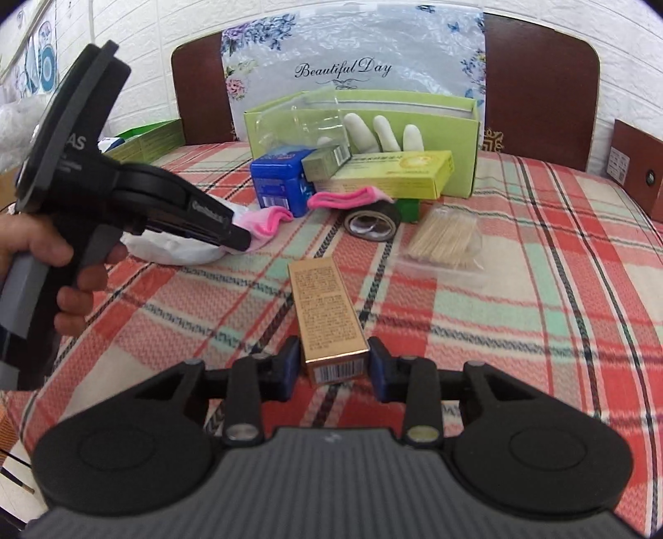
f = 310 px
distance to the tape roll at pixel (373,220) minus distance to the gold carton at pixel (325,315):
10.7cm
camera depth of the small green block at pixel (410,210):
25.5cm
range to point (481,348):
16.0cm
